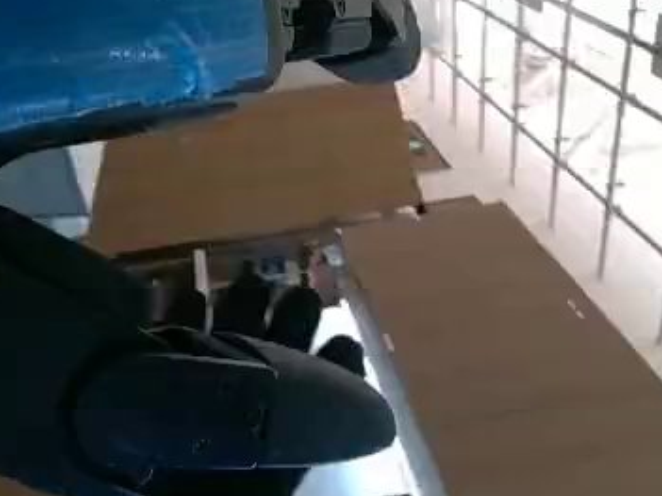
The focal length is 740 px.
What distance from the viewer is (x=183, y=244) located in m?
3.176

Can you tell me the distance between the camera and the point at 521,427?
2408 millimetres

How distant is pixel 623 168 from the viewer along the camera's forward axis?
3624 millimetres

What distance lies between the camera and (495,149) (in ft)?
14.940

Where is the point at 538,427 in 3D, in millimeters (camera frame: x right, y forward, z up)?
(658, 2409, -571)

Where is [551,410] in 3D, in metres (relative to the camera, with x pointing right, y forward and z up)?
(0.716, 2.466, -0.528)

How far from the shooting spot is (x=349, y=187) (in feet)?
11.403

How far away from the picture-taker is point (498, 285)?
293.9 cm

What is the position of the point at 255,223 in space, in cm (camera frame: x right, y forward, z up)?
(-33.8, 328.0, 11.0)

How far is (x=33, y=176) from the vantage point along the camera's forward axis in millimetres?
1039

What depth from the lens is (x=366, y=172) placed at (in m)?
3.554

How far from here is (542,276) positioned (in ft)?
9.837
